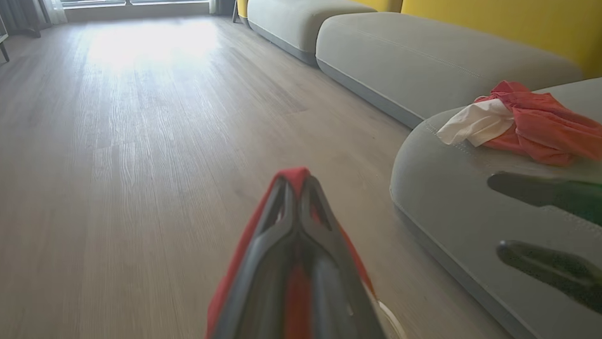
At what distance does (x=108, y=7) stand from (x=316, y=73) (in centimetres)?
240.2

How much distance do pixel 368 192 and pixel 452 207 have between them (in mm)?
386

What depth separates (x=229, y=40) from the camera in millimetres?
2435

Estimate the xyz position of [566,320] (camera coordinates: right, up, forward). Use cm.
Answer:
(41.5, -23.7, 47.9)

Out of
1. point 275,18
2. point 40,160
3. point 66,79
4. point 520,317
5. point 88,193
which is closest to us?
point 520,317

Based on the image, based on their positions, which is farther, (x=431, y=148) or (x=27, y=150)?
(x=27, y=150)

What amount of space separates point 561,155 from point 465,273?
300 mm

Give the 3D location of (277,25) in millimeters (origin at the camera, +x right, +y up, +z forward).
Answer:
(-174, 1034, 2152)

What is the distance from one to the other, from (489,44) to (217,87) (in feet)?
4.27

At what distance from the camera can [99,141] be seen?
1.21 metres

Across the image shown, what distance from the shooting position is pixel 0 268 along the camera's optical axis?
0.75 meters

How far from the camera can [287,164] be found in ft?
3.68

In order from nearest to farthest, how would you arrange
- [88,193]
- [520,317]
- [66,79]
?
[520,317] < [88,193] < [66,79]

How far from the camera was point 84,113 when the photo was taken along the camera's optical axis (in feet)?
4.53

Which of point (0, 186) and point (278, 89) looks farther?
point (278, 89)

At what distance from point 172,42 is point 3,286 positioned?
207.1 centimetres

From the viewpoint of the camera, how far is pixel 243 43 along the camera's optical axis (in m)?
2.35

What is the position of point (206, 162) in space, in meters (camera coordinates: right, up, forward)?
(-0.342, 0.025, 1.119)

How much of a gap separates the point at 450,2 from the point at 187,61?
5.302 feet

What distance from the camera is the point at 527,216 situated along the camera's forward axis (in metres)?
0.51

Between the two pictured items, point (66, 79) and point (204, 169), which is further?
point (66, 79)

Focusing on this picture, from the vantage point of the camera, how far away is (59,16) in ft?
8.63

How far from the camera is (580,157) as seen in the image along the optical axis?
51.0 cm
